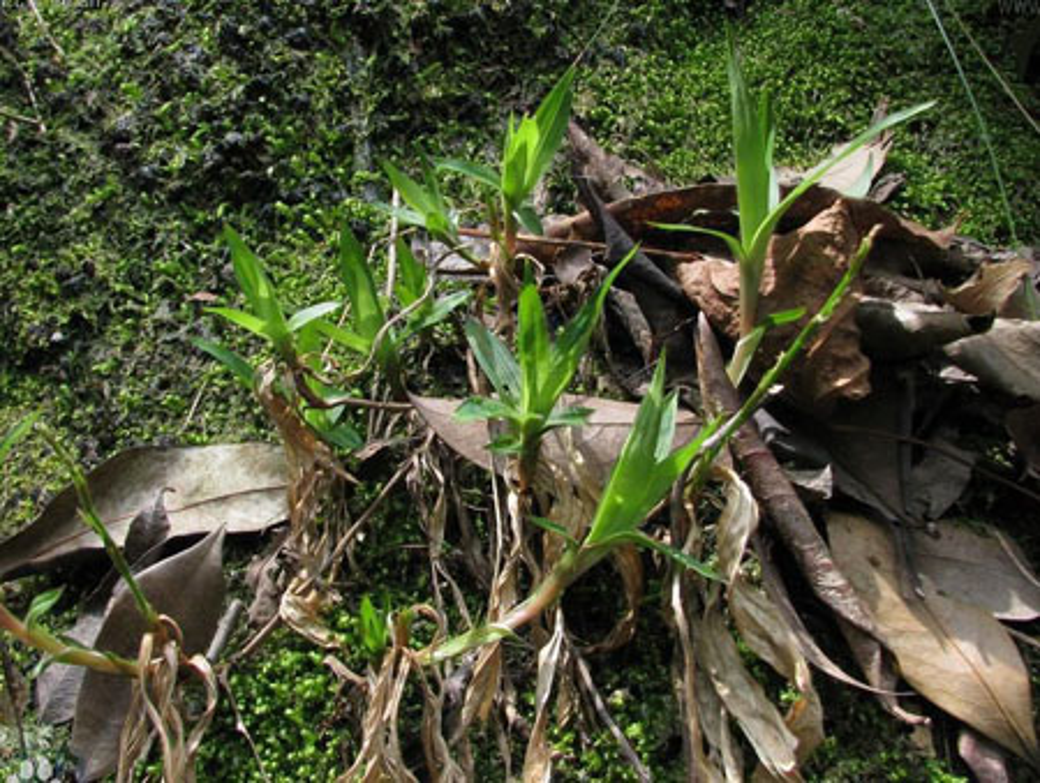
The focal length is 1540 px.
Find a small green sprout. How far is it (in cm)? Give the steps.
Position in the image: (766, 192)
Opposite edges: (733, 40), (733, 377)
Span in pixels = 377 - 40 = 337 px
True span ≈ 8.9 cm
Distance from the camera = focal length × true span / span in pixels = 1540 × 8.9 / 337 = 40.7 cm
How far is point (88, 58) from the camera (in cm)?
52.0
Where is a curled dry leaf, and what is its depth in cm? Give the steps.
Position in the image: (95, 613)
Opposite edges: (42, 719), (165, 490)
Span in pixels = √((165 - 42)² + (719 - 490)²) = 260 px
True span ≈ 7.0 cm
Distance from the camera = focal length × true span / span in pixels = 1540 × 7.0 / 260 = 41.5 cm
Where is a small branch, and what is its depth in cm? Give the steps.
Position in the image: (581, 243)
Opposite edges: (458, 232), (703, 257)
Span in pixels = √((703 - 458)² + (257 - 232)²) = 246 px
True span ≈ 7.5 cm
Distance from the camera = focal length × true span / span in pixels = 1540 × 7.5 / 246 = 47.0 cm
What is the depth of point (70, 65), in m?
0.522
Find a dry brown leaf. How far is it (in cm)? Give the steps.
Position in the image: (789, 289)
Opposite edges: (766, 262), (863, 396)
Span in pixels = √((863 - 766)² + (396 - 262)²) = 165 px
True span ≈ 4.6 cm
Distance from the camera = focal length × true span / span in pixels = 1540 × 4.6 / 165 = 42.9 cm
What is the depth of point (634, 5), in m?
0.556
